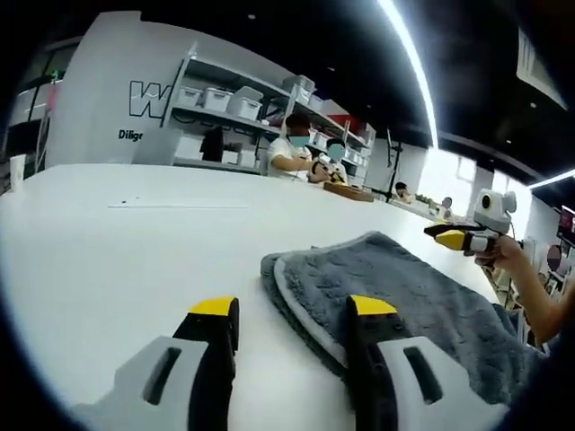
Operator: Depth reading at the spot at [326, 236] in meters? Leave out the unit.
Robot: 0.354
Operator: How much further from the camera does the spot at [292, 154] appear to be than the spot at [335, 229] in meters? Leave out the unit.
Robot: 1.221
Operator: please estimate depth for the spot at [363, 339]
Report lengths in meters. Leave out the unit.
Robot: 0.064
Operator: What's the z-distance of the spot at [239, 337] from the camera in meters? Leave out the unit.
Robot: 0.106
Operator: depth from camera for the spot at [321, 145]
Report lengths in meters. Leave out the unit.
Robot: 3.075
